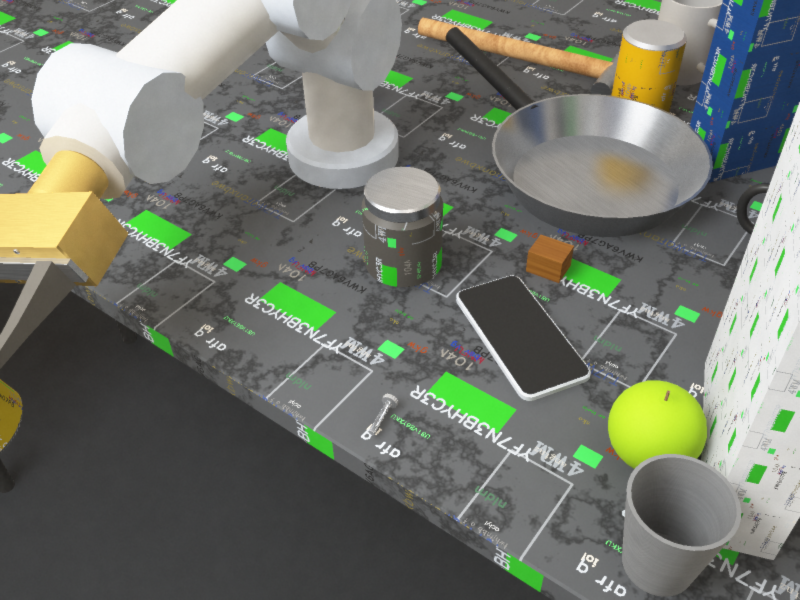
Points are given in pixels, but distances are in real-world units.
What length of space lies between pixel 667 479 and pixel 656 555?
2.46 inches

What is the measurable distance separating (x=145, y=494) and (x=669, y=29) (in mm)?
1117

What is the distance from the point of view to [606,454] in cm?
68.3

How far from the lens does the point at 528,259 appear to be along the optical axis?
32.77 inches

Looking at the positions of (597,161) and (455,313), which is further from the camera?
(597,161)

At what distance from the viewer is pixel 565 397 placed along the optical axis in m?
0.726

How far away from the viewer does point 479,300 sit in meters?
0.803

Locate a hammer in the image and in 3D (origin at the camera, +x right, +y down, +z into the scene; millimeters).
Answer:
(532, 53), at (181, -338, 1133)

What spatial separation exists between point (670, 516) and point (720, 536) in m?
0.053

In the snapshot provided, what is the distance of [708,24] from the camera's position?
41.02 inches

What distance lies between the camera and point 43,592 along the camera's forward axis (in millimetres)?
1324

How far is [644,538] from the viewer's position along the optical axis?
0.546 meters

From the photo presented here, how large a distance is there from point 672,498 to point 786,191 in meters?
0.230

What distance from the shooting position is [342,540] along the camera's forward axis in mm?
1381

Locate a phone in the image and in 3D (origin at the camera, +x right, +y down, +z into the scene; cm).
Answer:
(522, 338), at (11.4, 3.6, 76.6)

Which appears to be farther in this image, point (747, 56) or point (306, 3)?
point (747, 56)

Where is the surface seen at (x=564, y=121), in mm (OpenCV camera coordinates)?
(200, -217, 1007)

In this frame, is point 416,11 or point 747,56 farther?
point 416,11

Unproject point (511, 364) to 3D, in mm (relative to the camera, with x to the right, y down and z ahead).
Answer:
(100, 58, 744)
